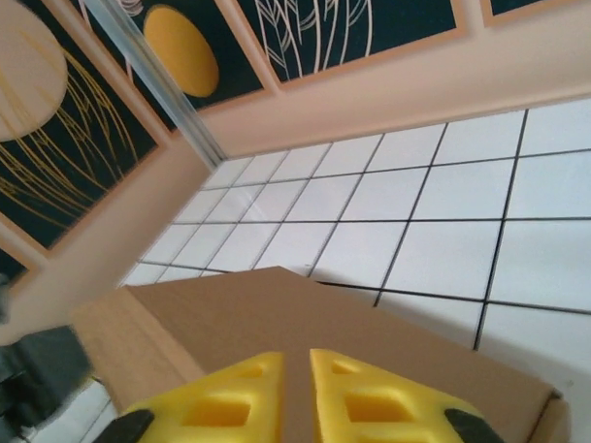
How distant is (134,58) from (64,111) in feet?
0.601

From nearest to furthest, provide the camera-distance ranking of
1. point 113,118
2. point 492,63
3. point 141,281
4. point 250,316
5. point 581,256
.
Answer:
point 250,316, point 581,256, point 492,63, point 141,281, point 113,118

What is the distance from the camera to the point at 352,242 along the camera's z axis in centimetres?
46.9

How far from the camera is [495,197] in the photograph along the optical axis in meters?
0.414

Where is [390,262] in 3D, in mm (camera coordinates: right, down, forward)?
(104, 45, 419)

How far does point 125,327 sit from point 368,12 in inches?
20.03

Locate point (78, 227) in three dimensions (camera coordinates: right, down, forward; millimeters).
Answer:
(-399, 11, 694)

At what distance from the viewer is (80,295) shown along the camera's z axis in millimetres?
684

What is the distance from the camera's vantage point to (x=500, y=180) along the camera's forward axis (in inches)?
16.83

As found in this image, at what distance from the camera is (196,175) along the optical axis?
896mm

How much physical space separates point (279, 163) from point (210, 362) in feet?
1.789

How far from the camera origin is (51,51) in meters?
0.676

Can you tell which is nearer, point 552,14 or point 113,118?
point 552,14

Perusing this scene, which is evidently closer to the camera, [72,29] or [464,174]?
[464,174]

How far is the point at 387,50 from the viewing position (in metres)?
0.565

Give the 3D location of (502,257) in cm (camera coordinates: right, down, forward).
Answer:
(19.2, 3.3, 35.7)

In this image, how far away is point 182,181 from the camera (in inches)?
34.12

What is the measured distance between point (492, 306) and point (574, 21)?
354 mm

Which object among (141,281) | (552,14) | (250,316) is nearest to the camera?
(250,316)

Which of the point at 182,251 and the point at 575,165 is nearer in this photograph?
the point at 575,165

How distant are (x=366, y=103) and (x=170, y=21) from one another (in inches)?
15.66

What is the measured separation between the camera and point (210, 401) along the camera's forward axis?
2.69 inches

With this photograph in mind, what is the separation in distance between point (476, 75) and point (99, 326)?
544 millimetres
